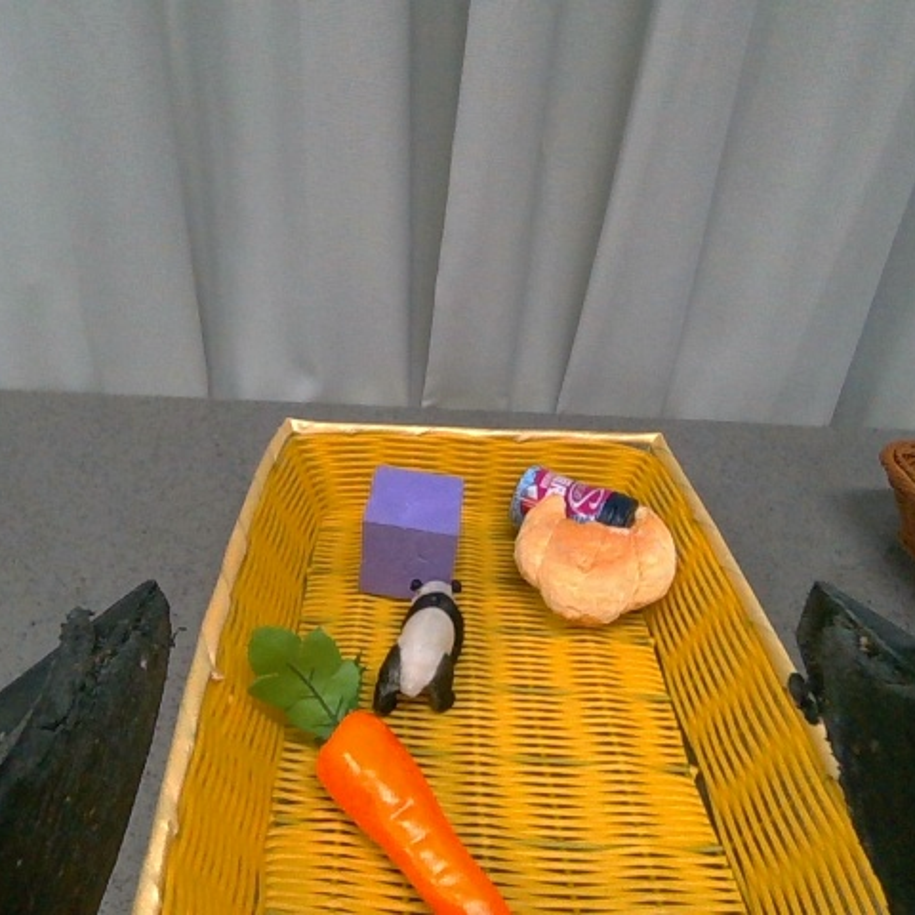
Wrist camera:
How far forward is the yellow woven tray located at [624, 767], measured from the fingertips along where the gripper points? The yellow woven tray located at [624, 767]: 7.3 inches.
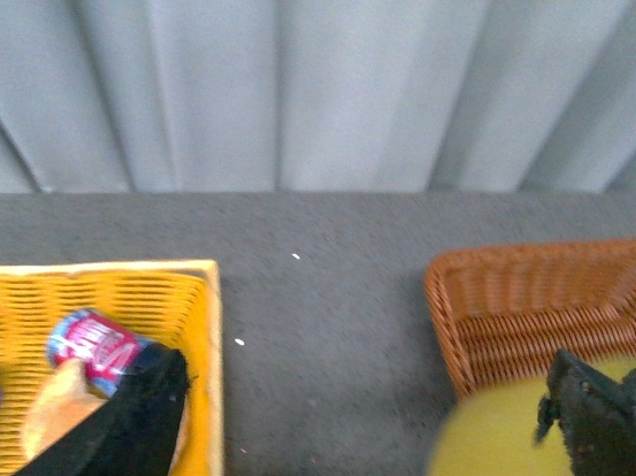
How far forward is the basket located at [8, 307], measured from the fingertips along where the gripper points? The basket located at [8, 307]: 8.0 inches.
